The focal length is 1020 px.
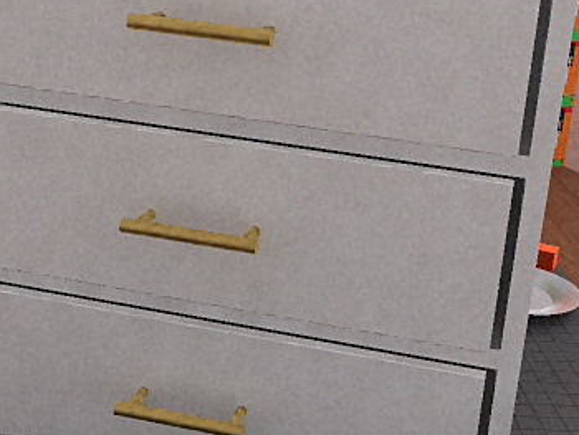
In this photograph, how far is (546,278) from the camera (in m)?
1.287

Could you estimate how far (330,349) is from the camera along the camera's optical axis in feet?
2.521

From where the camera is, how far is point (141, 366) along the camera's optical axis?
813 millimetres

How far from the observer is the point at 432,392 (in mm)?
757

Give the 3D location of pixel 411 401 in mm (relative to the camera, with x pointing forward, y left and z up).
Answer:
(764, -90, -136)

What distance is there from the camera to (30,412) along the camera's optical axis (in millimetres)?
853

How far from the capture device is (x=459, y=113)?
2.257 feet

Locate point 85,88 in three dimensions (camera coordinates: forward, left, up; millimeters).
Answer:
(752, 149, 95)

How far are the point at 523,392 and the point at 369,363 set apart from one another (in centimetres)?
32.8

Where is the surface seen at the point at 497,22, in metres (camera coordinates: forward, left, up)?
(0.663, -0.137, 0.129)

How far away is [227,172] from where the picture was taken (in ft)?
2.441

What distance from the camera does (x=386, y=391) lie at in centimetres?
76.6

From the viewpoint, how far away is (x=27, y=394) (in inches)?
33.39
